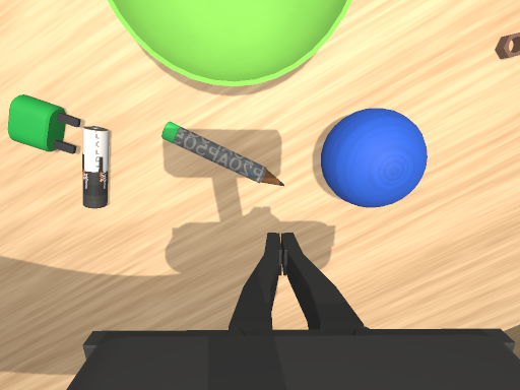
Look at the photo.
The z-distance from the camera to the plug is 8.0 inches.
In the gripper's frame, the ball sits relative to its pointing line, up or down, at 1.5 inches up.
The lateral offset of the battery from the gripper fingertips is 5.5 inches left.
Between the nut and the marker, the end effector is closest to the marker.
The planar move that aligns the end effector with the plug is 6.7 inches left and 2.2 inches up.
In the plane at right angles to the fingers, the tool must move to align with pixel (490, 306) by 9.4 inches right and 5.5 inches down.
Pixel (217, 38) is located 6.2 inches from the end effector's fingertips.
